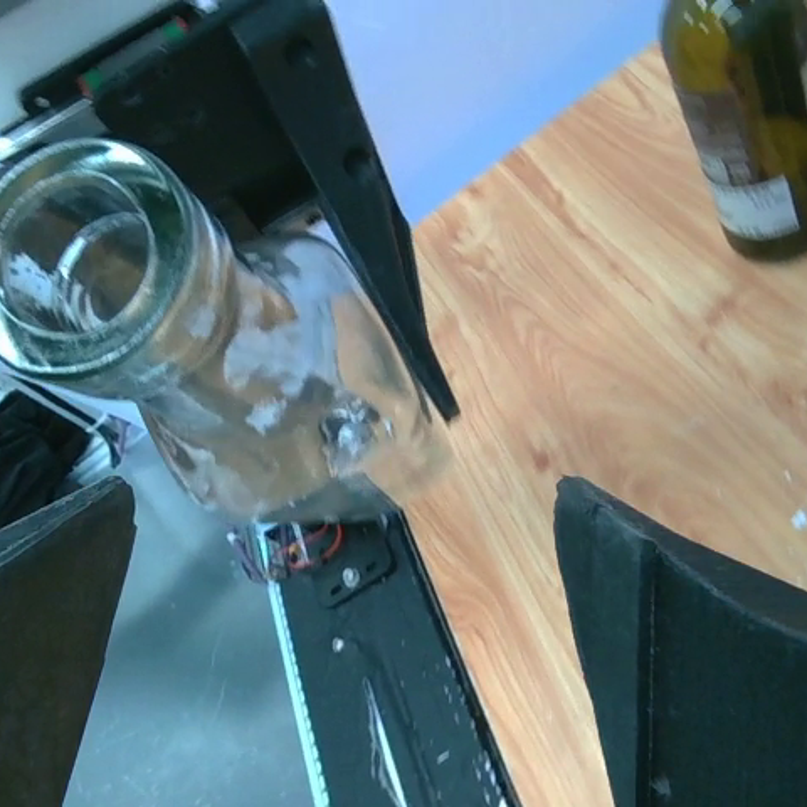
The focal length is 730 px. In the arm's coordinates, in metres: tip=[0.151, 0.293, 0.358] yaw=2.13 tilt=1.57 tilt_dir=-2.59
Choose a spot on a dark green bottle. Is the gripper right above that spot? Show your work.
Dark green bottle: pixel (737, 49)
Spot straight below the gripper: (692, 803)
Gap right in the picture ≈ 0.152 m
Gap up in the picture ≈ 0.313 m
Picture right, in the arm's axes = (cos(yaw), sin(yaw)) = (cos(2.13), sin(2.13)) = (-0.531, 0.848)
Picture up, in the arm's axes = (-sin(yaw), cos(yaw)) = (-0.848, -0.531)
Move = gap right × picture right + gap up × picture up = 0.152 × (-0.531, 0.848) + 0.313 × (-0.848, -0.531) = (-0.346, -0.037) m
Target = tip + move = (0.151, 0.293) + (-0.346, -0.037) = (-0.195, 0.256) m
Distance to move = √((-0.346)² + (-0.037)²) = 0.348 m
Lined up (within 0.02 m)? 0.348 ≥ 0.02, so no
